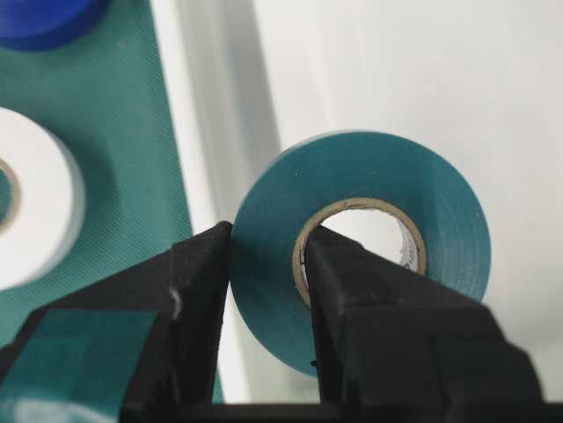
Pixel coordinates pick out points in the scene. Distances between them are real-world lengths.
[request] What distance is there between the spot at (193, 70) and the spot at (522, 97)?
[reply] 149 millimeters
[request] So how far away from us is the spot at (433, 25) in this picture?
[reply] 257 millimeters
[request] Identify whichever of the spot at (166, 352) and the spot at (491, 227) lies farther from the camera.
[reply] The spot at (491, 227)
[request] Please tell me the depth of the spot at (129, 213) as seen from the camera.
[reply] 249 millimeters
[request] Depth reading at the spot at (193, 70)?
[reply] 212 millimeters
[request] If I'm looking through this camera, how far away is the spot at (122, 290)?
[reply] 98 millimeters
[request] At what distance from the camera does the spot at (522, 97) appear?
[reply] 258 millimeters
